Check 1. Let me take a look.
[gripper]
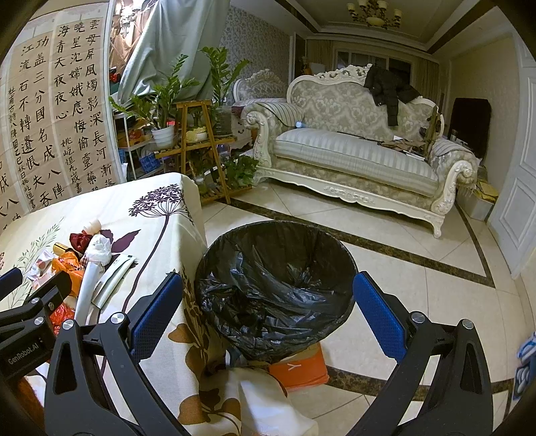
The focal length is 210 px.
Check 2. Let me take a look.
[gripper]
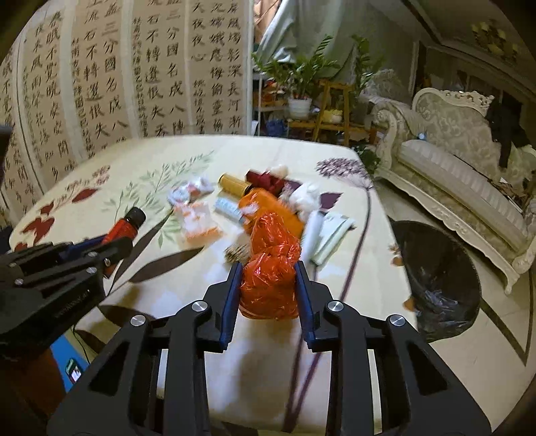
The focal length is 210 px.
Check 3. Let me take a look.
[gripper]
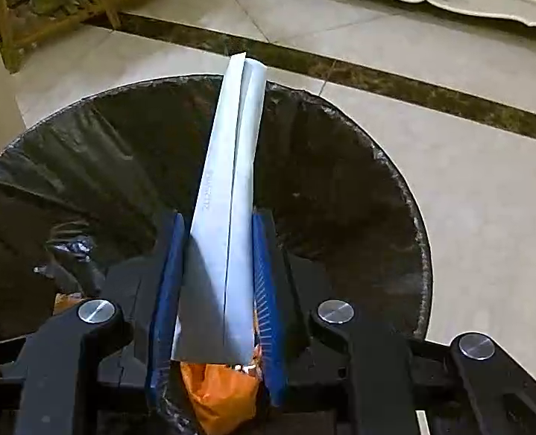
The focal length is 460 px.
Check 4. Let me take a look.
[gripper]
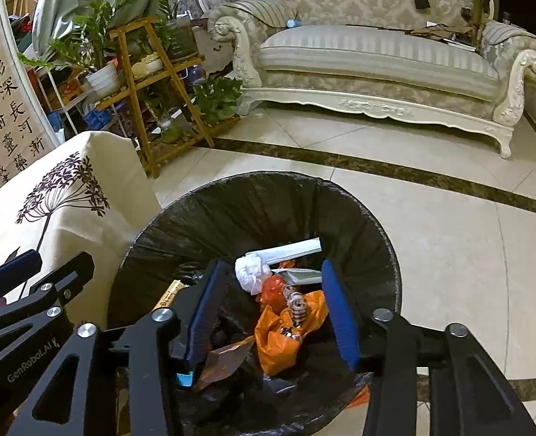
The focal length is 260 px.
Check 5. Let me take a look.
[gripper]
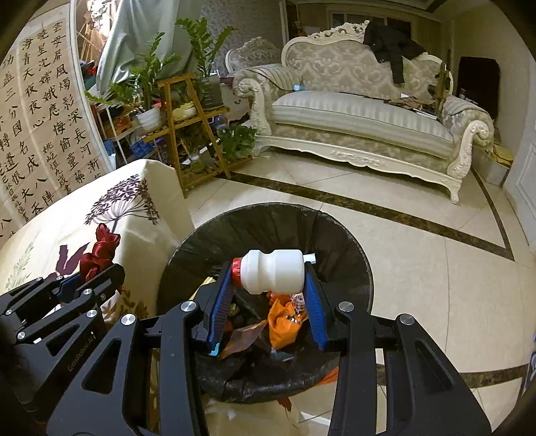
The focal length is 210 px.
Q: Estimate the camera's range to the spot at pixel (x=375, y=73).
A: 1.2 metres
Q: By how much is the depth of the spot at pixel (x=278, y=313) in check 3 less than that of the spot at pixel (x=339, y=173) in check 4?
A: 1.0 metres
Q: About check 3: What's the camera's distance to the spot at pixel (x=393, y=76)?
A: 1.1 metres
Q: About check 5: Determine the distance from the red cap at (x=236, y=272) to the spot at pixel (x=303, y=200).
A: 1.1 metres
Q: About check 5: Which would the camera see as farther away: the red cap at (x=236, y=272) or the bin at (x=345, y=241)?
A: the bin
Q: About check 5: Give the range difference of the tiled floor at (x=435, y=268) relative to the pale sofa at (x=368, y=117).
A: -0.3 metres
